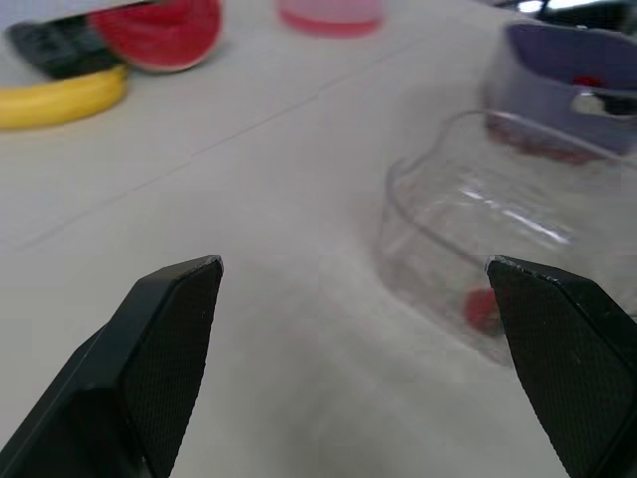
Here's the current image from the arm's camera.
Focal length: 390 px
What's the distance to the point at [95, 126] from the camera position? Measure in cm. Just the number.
36.6
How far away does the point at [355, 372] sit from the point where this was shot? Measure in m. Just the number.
0.217
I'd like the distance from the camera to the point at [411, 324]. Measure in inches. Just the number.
9.5
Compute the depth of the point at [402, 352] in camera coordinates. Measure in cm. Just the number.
22.9
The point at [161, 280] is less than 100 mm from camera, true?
yep
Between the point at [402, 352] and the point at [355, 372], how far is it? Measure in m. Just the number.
0.032
